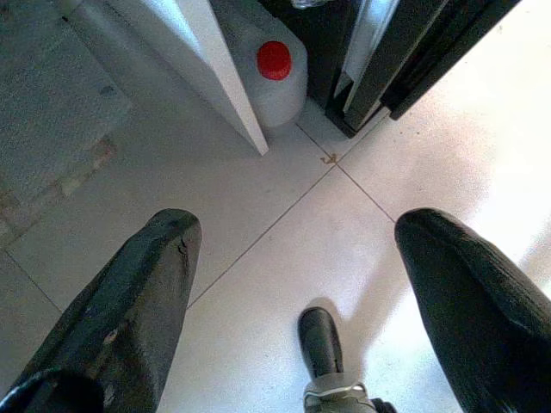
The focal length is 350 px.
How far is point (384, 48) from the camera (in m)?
0.37
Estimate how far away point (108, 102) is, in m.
0.69
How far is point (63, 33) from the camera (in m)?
0.73
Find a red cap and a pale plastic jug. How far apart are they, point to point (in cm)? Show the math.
Red cap: pixel (273, 60), depth ≈ 42.9 cm
Pale plastic jug: pixel (271, 78), depth ≈ 44.5 cm
Difference across the image ≈ 1.7 cm
Depth difference = 44.5 - 42.9 = 1.6 cm
Straight-line distance = sqrt(difference across the image^2 + depth difference^2) = sqrt(1.7^2 + 1.6^2) = 2.3 cm
